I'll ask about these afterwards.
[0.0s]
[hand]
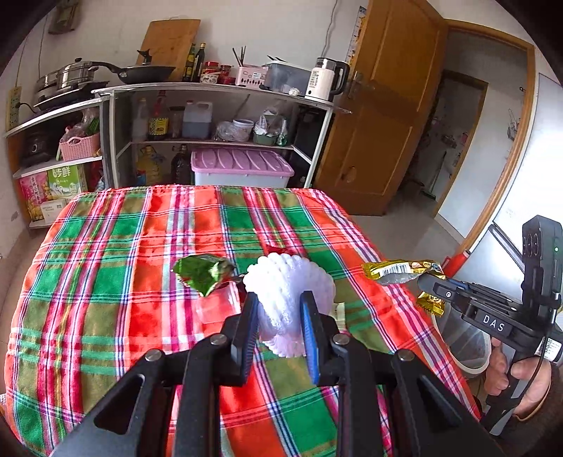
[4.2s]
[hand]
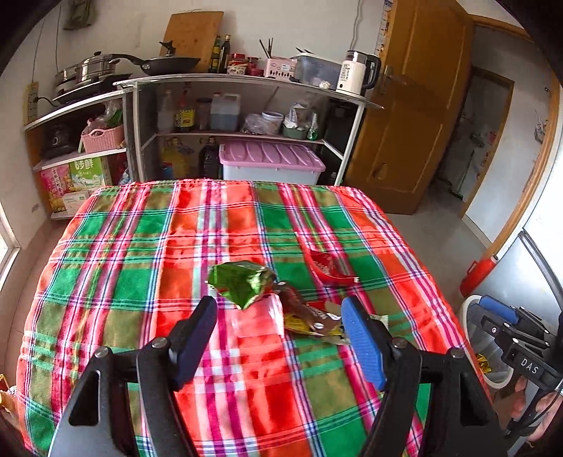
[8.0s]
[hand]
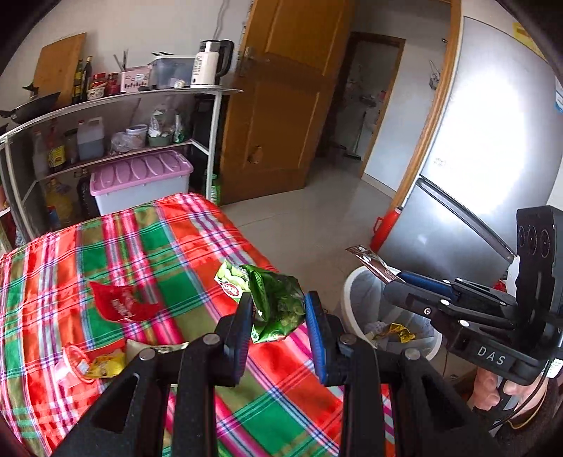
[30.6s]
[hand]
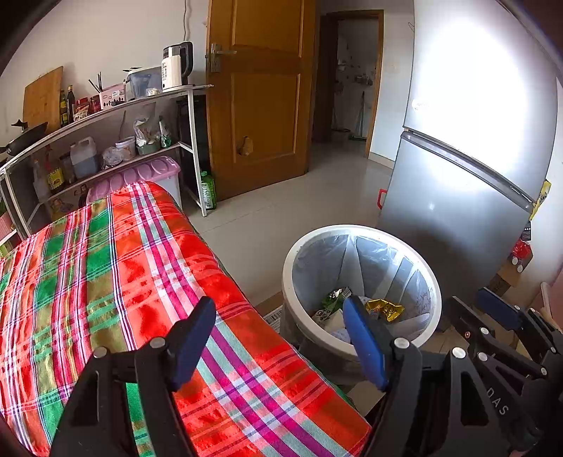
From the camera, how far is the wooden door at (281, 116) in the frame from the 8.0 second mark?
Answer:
46.2 inches
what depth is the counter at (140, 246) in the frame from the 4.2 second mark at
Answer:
9.4 inches
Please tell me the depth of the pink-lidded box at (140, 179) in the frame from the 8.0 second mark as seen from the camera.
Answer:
31.4 inches
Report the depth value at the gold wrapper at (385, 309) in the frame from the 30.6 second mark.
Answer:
13.1 inches
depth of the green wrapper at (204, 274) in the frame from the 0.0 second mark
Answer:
7.7 inches
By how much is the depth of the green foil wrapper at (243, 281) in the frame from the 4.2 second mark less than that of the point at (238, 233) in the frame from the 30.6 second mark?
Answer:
36.2 inches
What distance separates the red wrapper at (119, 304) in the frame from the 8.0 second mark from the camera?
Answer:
7.4 inches
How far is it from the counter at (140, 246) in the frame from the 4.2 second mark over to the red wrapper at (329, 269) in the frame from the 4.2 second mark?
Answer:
9.3 inches
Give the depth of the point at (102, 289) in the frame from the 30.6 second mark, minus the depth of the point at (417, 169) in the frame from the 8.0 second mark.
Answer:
-33.0 inches
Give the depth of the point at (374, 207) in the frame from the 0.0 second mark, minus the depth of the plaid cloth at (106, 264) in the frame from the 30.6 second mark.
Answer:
54.6 inches
